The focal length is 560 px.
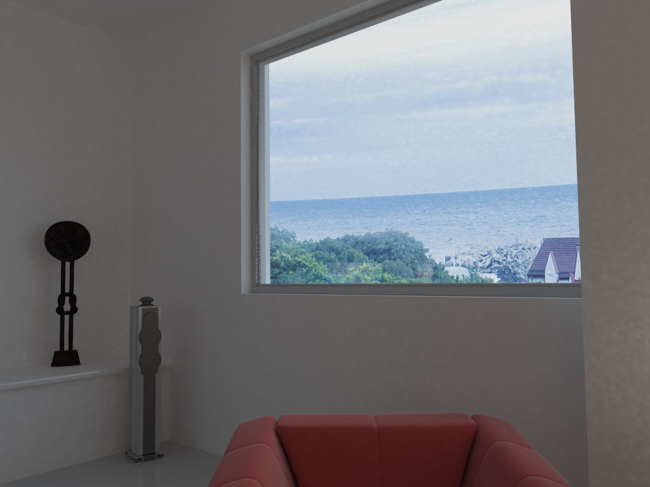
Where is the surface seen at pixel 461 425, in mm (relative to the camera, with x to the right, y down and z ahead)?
(530, 709, 2193)

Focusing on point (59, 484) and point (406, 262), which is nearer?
point (406, 262)

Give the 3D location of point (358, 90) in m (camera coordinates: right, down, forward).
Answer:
(0.22, -0.98, 3.62)

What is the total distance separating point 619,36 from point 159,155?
3647mm

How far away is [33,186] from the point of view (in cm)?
447

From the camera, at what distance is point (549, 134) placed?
9.26 feet

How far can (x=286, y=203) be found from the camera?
158 inches

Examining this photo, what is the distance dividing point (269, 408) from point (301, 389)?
0.34 meters

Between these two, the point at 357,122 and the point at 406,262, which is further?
the point at 357,122

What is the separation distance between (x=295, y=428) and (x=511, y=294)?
4.45ft

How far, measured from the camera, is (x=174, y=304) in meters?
4.62

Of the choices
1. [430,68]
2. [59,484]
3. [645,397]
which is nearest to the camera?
[645,397]

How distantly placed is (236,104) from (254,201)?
0.74 m

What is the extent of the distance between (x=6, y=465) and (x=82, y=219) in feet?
6.49

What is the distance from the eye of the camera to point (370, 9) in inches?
140

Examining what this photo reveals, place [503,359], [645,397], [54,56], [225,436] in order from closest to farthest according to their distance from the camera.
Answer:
[645,397] → [503,359] → [225,436] → [54,56]

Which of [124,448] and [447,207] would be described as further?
[124,448]

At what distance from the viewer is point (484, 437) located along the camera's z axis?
2.12 m

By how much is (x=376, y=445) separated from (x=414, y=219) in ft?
4.98

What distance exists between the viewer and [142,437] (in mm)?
4074

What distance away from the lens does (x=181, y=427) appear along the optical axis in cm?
448

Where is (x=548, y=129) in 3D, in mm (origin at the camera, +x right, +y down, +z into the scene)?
(1122, -572, 2824)

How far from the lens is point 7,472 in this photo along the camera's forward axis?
3677 mm
